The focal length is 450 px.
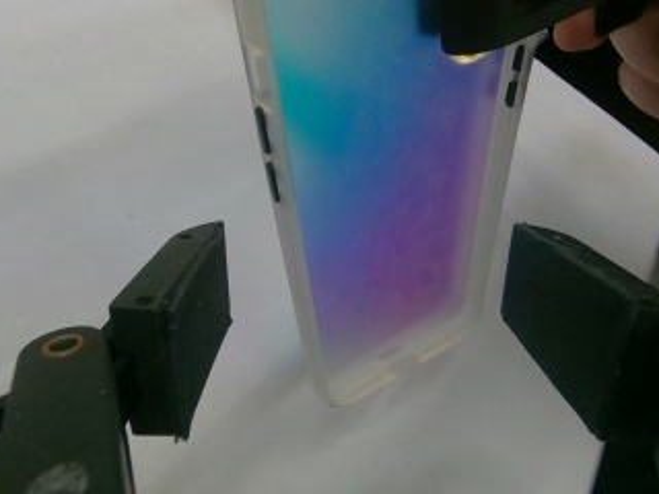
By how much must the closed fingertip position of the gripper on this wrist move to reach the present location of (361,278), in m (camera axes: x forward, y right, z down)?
(0.029, 0.002, 0.008)

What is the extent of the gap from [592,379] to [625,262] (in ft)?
0.971

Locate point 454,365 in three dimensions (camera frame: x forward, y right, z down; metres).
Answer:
(0.228, 0.063, 0.060)

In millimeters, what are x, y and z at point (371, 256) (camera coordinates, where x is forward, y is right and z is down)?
(137, 13, 3)

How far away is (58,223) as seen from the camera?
7.60 inches

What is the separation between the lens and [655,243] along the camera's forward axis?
0.347 metres

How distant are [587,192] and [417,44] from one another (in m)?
0.307

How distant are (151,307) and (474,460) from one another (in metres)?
0.189

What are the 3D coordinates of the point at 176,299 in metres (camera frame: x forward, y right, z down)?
(0.072, -0.025, 0.009)

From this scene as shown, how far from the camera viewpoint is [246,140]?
0.836 ft

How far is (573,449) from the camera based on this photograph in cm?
22.8

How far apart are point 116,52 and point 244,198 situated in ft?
0.392

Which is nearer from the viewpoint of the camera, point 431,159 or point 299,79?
point 299,79

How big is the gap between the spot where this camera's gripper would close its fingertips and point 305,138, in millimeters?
32

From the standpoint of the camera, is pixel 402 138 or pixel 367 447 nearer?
pixel 402 138

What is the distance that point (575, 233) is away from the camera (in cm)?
31.9

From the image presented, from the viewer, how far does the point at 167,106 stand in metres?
0.248

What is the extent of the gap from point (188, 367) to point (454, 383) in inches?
6.87

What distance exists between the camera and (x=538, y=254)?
9.3 cm

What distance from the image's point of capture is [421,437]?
0.663ft

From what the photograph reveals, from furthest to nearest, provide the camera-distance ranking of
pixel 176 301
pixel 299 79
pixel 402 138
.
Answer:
pixel 402 138, pixel 299 79, pixel 176 301

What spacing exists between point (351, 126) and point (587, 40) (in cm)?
9.8

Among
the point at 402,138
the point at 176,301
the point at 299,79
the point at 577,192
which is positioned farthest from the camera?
the point at 577,192

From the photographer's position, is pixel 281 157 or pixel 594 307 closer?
pixel 594 307

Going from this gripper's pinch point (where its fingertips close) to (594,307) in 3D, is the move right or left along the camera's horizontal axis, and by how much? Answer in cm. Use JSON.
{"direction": "right", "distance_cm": 3.8}

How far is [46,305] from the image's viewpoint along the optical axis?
0.174 metres

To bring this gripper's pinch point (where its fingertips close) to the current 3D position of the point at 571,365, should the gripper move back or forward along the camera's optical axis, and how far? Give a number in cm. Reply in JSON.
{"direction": "back", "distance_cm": 2.9}
